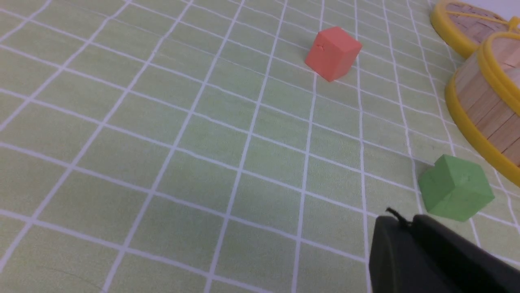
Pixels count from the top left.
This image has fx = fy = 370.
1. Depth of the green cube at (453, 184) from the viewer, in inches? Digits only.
11.1
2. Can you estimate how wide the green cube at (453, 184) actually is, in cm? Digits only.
5.6
